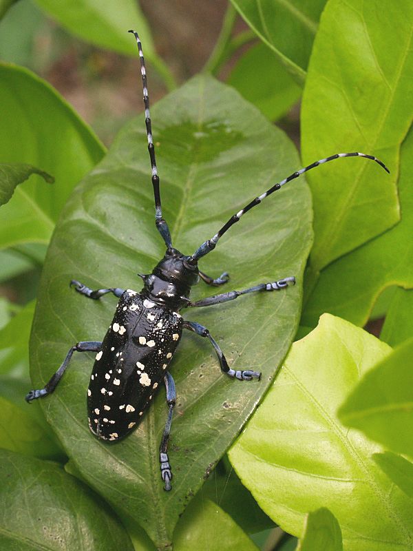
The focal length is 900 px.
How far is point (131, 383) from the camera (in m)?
0.133
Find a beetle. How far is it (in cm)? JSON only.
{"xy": [156, 323], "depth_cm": 13.8}
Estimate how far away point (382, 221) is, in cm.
12.7
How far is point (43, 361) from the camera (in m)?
0.124
